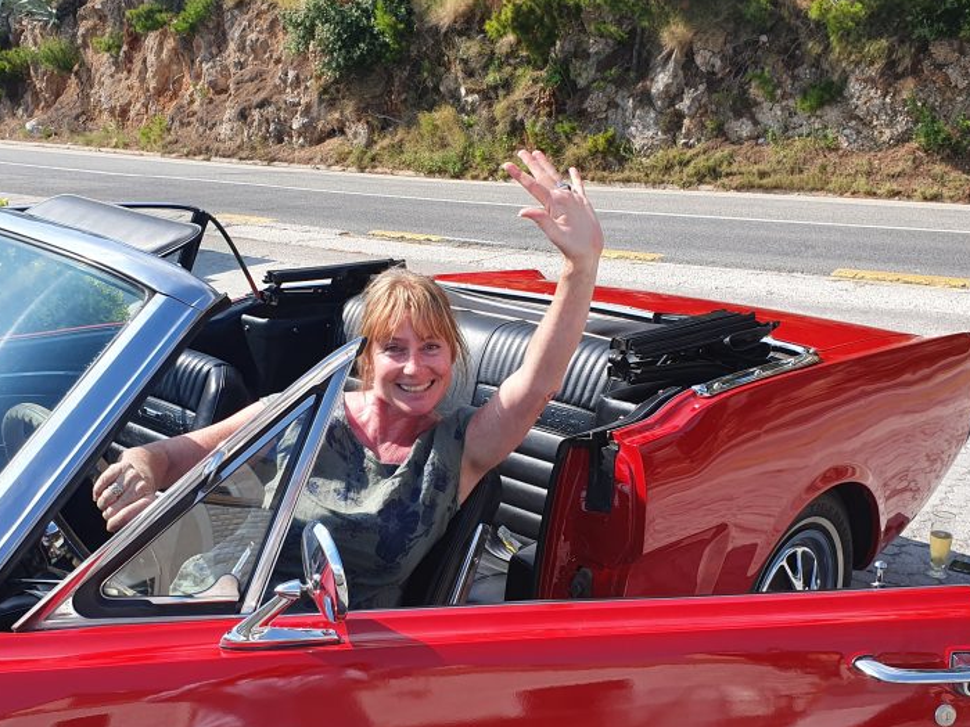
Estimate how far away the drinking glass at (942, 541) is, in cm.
422.7
